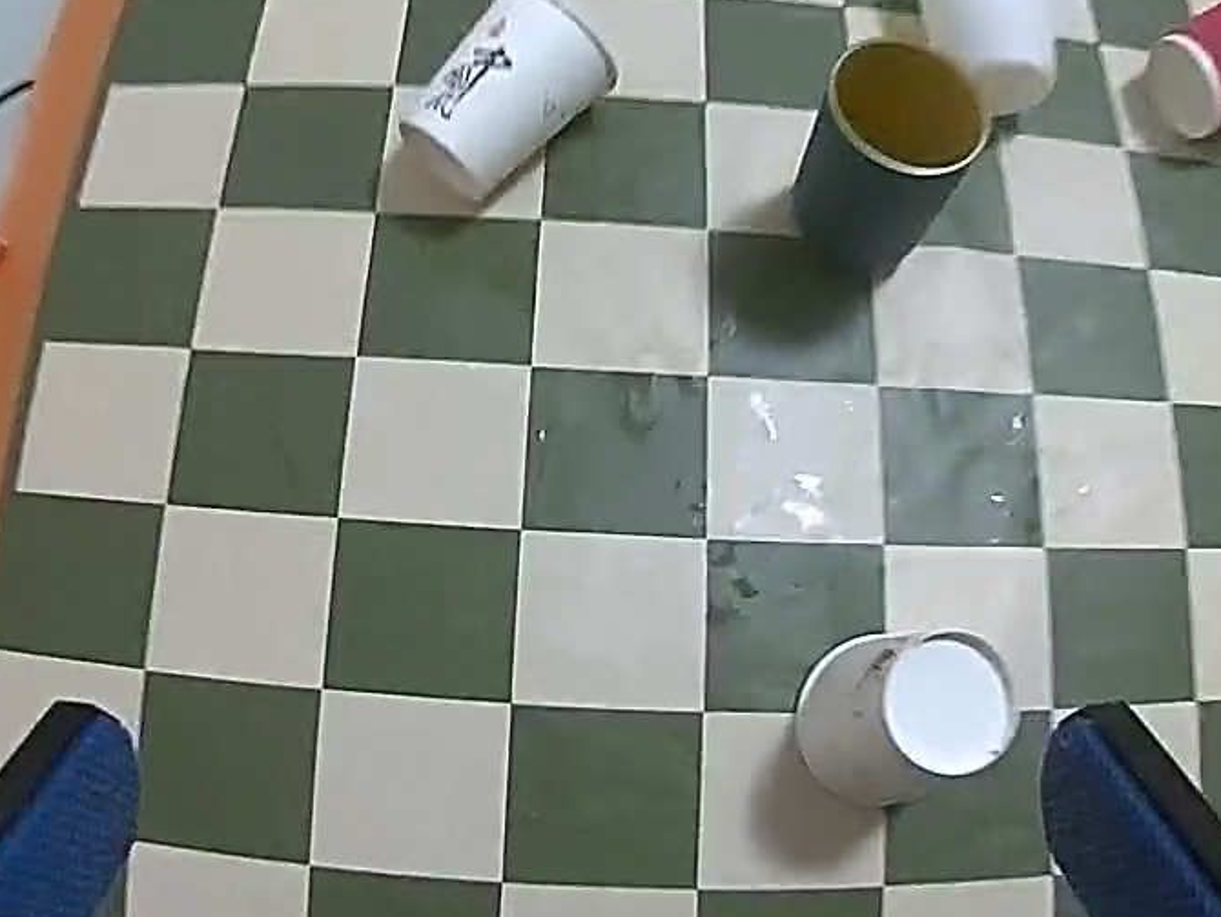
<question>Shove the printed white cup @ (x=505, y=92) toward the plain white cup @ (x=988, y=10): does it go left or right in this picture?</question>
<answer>Right.</answer>
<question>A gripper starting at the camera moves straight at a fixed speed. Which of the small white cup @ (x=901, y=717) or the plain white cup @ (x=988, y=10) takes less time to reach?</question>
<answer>The small white cup.</answer>
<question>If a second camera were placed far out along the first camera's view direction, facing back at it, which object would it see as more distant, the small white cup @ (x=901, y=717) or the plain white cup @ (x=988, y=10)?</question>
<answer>The small white cup.</answer>
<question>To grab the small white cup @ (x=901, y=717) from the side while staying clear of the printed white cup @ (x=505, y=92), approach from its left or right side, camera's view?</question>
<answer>Right.</answer>
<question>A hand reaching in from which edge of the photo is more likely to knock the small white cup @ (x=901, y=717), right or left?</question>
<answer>Right.</answer>
